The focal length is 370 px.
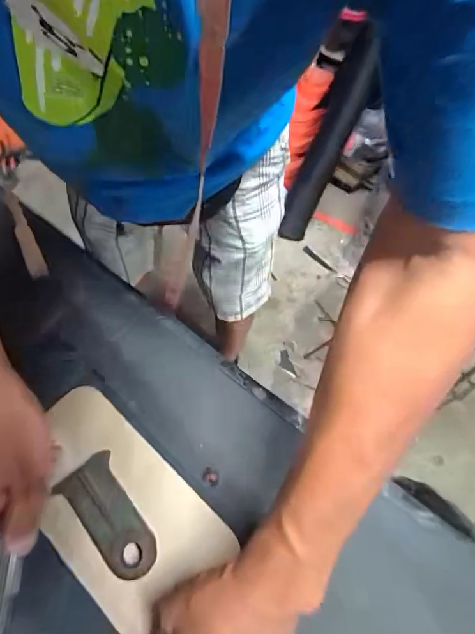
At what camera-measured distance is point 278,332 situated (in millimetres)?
1314

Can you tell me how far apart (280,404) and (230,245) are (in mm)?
324

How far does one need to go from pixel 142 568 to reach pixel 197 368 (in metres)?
0.204

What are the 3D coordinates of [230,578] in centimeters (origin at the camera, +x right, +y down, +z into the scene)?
(-0.5, 17.4, 24.7)

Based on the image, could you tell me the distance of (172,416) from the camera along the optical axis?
405 millimetres

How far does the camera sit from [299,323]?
1.348 m

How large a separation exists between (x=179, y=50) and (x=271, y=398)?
339mm

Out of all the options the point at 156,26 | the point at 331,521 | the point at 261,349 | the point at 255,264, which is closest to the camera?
the point at 156,26

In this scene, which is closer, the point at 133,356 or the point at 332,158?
the point at 133,356

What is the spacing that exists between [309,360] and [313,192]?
58.9 cm

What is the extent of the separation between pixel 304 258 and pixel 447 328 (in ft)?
4.191

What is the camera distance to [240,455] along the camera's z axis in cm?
38.8

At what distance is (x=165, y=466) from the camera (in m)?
0.372

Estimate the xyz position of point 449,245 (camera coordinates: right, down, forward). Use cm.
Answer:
(11.0, -3.6, 20.6)

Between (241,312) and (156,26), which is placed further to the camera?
(241,312)

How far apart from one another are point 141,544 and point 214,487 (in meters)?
0.082

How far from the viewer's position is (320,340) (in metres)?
1.305

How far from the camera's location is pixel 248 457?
15.21 inches

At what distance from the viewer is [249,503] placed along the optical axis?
355 mm

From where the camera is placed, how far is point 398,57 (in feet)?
0.590

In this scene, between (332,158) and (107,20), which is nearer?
(107,20)

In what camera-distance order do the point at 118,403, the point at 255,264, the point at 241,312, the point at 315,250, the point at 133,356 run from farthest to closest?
the point at 315,250, the point at 241,312, the point at 255,264, the point at 133,356, the point at 118,403

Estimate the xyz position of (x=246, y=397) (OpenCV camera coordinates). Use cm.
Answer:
(0.9, 9.3, 43.0)
